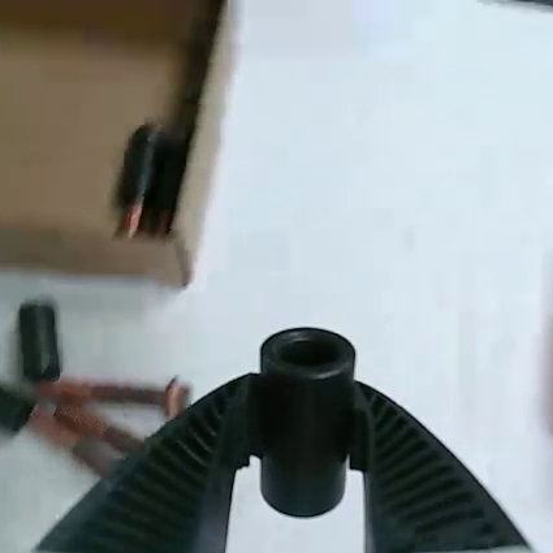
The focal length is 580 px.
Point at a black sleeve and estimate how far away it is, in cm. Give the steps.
Position in the image: (307, 457)
Edges: (305, 328), (305, 517)
Span in pixels = 517 - 328 = 189 px
Actual span: about 4.4 cm
Distance = focal length * actual span / span in pixels = 580 * 4.4 / 189 = 13.5 cm
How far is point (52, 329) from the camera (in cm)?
28.7
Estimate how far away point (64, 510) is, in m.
0.27
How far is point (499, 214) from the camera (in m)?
0.34
